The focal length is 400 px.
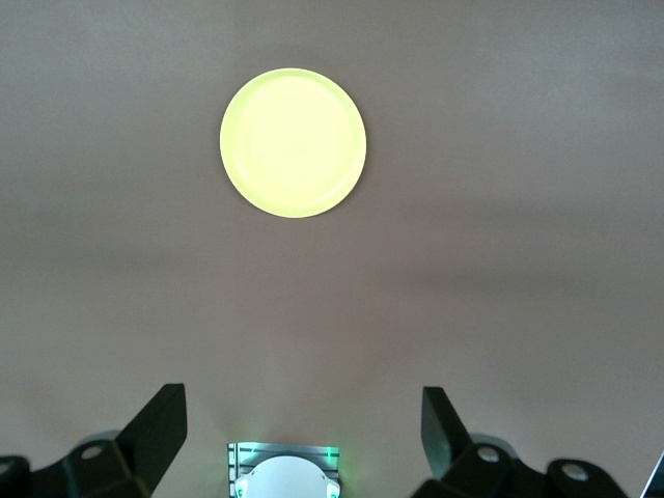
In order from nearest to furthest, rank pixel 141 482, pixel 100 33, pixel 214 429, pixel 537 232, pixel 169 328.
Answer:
pixel 141 482, pixel 100 33, pixel 537 232, pixel 169 328, pixel 214 429

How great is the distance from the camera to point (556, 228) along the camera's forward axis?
1.851 feet

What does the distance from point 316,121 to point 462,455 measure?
0.462m

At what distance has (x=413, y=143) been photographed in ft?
1.720

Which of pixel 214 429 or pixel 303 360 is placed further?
pixel 214 429

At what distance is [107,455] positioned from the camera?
0.346 feet

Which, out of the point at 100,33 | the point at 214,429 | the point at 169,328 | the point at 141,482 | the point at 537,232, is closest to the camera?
the point at 141,482

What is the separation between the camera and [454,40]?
483 millimetres

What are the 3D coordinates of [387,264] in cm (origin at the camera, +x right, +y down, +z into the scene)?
(7.6, 1.9, 58.2)

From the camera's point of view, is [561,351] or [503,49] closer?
[503,49]

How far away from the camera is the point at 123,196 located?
546mm

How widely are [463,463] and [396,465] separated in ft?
2.300

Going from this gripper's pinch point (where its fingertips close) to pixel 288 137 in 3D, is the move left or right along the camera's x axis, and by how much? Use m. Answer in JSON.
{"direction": "left", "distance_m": 0.048}

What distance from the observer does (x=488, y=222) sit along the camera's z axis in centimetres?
56.1

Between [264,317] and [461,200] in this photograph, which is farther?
[264,317]

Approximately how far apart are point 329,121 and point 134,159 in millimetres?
263

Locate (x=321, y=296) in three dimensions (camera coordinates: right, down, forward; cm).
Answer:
(-2.0, 6.8, 59.9)

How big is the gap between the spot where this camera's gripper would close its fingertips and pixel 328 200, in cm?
39.4

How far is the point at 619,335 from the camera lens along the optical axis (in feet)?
2.050

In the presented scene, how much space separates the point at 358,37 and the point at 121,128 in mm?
321

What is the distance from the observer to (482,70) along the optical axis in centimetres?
49.4

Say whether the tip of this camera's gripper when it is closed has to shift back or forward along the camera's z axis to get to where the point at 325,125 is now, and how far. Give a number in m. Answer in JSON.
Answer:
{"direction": "forward", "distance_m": 0.347}

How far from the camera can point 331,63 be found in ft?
1.611

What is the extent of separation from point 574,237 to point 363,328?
1.089ft

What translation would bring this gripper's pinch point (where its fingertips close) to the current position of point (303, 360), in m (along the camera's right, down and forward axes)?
(-0.039, 0.115, 0.474)

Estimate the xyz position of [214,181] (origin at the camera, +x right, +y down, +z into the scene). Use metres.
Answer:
(-0.162, -0.094, 0.540)

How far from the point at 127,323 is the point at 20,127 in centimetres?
30.2
